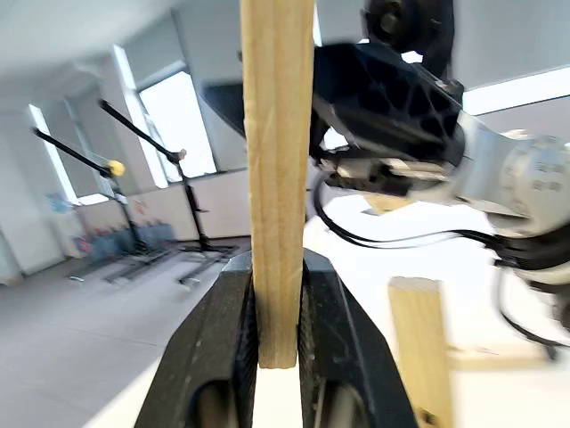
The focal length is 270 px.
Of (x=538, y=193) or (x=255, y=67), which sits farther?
(x=538, y=193)

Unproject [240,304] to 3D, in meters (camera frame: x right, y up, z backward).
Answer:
(-0.011, -0.018, -0.067)

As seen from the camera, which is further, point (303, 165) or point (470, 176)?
point (470, 176)

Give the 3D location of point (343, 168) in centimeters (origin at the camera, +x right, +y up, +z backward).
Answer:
(4.1, 4.5, -19.1)

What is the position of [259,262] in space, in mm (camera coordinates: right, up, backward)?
(-7, -8, -70)

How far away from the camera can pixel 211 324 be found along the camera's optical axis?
0.203 ft

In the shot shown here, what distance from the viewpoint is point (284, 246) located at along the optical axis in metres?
0.068

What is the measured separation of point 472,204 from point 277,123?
178 mm

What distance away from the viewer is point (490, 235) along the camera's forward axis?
0.219 metres

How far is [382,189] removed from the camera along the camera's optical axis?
0.621 ft

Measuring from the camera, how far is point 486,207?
0.612ft

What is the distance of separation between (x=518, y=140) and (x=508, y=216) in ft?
0.173

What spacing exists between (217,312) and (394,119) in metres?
0.105

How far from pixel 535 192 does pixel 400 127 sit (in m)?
0.121

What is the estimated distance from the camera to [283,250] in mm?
68

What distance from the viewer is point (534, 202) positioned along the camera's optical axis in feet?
0.568

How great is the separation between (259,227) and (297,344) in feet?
0.121

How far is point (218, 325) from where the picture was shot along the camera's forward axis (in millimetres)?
62

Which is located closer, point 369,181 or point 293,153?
point 293,153

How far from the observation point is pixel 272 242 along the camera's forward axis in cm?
6.8

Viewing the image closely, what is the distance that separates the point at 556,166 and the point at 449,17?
11.1 centimetres
